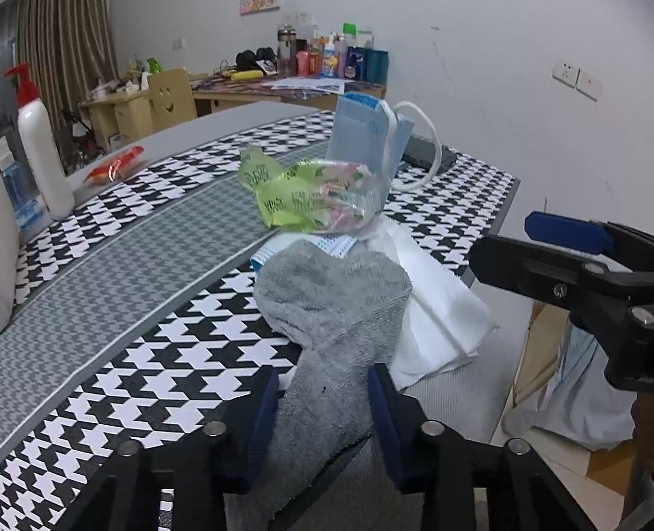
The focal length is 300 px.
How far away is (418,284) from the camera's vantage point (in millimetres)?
154

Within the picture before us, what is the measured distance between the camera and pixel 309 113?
498 mm

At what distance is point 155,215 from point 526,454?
11.38 inches

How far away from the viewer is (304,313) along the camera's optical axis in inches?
5.45

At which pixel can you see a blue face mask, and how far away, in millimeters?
(364, 130), 151 millimeters

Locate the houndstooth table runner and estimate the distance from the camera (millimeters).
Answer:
(152, 346), 137 millimeters

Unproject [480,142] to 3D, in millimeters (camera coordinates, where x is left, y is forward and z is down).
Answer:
(-563, 930, -471)

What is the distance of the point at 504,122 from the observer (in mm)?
827

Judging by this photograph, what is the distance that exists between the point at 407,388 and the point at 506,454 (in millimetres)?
76

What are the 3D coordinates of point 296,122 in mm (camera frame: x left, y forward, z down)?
(49, 446, -236)

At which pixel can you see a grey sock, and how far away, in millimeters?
(330, 308), 140 millimeters

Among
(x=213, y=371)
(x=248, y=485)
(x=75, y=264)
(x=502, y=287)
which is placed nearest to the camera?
(x=248, y=485)

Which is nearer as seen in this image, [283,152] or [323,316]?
[323,316]

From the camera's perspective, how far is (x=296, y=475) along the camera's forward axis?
8.9cm

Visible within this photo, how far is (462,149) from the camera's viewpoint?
0.989m

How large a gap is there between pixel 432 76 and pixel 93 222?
1.127 meters

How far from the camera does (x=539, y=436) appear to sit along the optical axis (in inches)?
24.49

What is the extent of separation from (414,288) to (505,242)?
0.068 m

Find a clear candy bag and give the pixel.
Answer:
(315, 192)

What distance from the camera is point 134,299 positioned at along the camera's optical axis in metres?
0.160

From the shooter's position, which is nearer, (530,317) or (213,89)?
(530,317)
